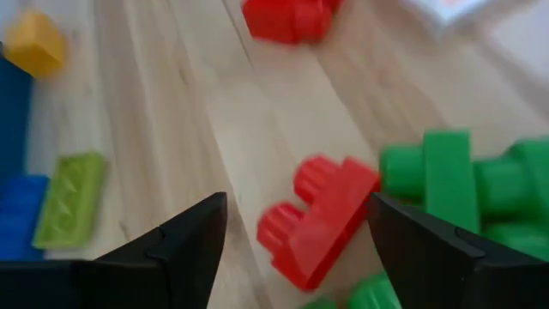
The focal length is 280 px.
Which of right or left would make the claim 'the small green brick @ (67, 215) isn't on the gripper's ___' a lie, judging by the camera view? left
If someone wants the gripper to touch the long green brick @ (450, 187), which way, right or left, should they move it in the camera's view? right
If you average the pixel positions of the long green brick @ (450, 187) and the small green brick @ (67, 215), is the result to the right or left of the long green brick @ (450, 187)? left
Assuming identical actual sizes, which would cover more pixels: the small green brick @ (67, 215) or the long green brick @ (450, 187)? the long green brick
Would an on-camera flash light the small green brick @ (67, 215) more strongly than the long green brick @ (450, 187)? no
